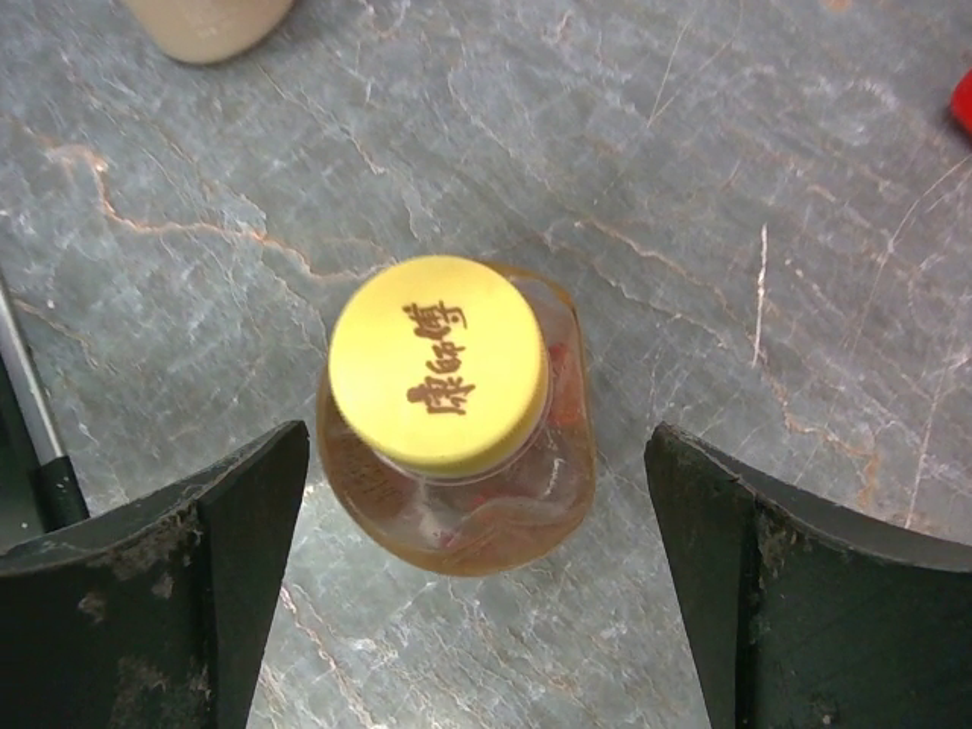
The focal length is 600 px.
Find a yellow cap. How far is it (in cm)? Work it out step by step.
Position in the image: (436, 365)
Opposite edges: (348, 302), (533, 426)
Size in pixels = √((533 − 348)² + (426 − 302)²) = 223 px
Real size ≈ 3.0 cm
Depth = focal length × real size / size in pixels = 600 × 3.0 / 223 = 8.1 cm
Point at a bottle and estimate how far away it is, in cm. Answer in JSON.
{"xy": [457, 436], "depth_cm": 7.7}
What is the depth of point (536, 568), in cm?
24.6
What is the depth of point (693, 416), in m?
0.258
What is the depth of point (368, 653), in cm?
24.2
